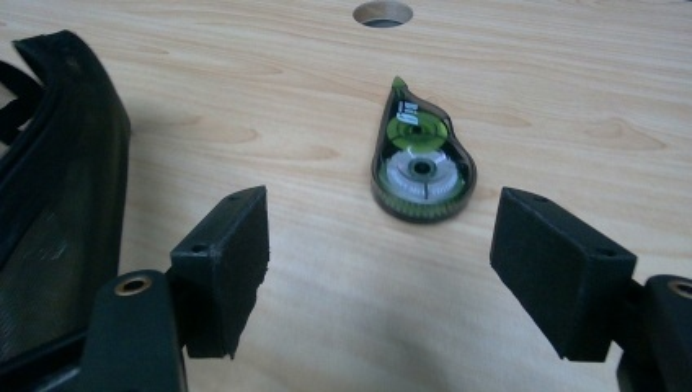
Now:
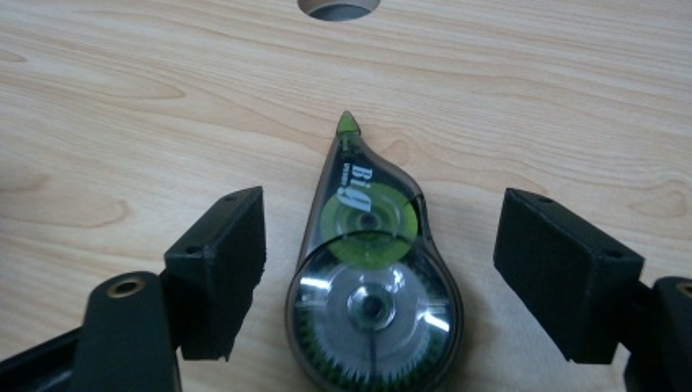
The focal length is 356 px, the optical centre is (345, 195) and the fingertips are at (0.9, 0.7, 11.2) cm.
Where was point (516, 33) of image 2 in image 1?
[511, 34]
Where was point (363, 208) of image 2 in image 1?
[413, 123]
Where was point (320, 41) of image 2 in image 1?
[372, 40]
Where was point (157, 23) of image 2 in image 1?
[254, 30]
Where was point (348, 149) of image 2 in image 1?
[400, 95]
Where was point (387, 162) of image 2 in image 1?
[426, 101]
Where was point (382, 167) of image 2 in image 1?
[423, 104]
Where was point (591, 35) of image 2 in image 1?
[565, 35]
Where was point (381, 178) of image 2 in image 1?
[423, 109]
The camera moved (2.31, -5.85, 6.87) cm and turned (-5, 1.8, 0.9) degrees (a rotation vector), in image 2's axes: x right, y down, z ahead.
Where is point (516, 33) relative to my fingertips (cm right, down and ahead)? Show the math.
Same point in image 1: (511, 34)
Lens distortion: small
Corrected for the turn = (511, 34) rotated by (5, -1.8, -0.9) degrees = (502, -5)
Parallax in y = -5 − 33 = -38 px
Pixels from centre = -5 − 195 = -200 px
Depth = (focal length × move down − pixels from centre × move ahead) / parallax = (356 × (-5.85) − (-200) × 6.87) / (-38) = (-2082.6 − (-1374)) / (-38) = -708.6 / (-38) = 18.6 cm
Right of the camera = (x − centre x) × depth / focal length = (516 − 345) × 18.6 / 356 = 8.9 cm
Down from the camera = (y − centre y) × depth / focal length = (33 − 195) × 18.6 / 356 = -8.5 cm
Offset = (right, down, depth) − fingertips = (8.9, -8.5, 18.6) − (0.9, 0.7, 11.2) = (8.0, -9.2, 7.4) cm
Between the fingers? no
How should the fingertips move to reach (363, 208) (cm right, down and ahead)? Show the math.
Same point in image 1: (413, 123)
Lens distortion: small
Corrected for the turn = (413, 123) rotated by (5, -1.8, -0.9) degrees = (401, 89)
Parallax in y = 89 − 208 = -119 px
Pixels from centre = 89 − 195 = -106 px
Depth = (focal length × move down − pixels from centre × move ahead) / parallax = (356 × (-5.85) − (-106) × 6.87) / (-119) = (-2082.6 − (-728.22)) / (-119) = -1354.38 / (-119) = 11.4 cm
Right of the camera = (x − centre x) × depth / focal length = (363 − 345) × 11.4 / 356 = 0.6 cm
Down from the camera = (y − centre y) × depth / focal length = (208 − 195) × 11.4 / 356 = 0.4 cm
Offset = (right, down, depth) − fingertips = (0.6, 0.4, 11.4) − (0.9, 0.7, 11.2) = (-0.3, -0.3, 0.2) cm
Between the fingers? yes
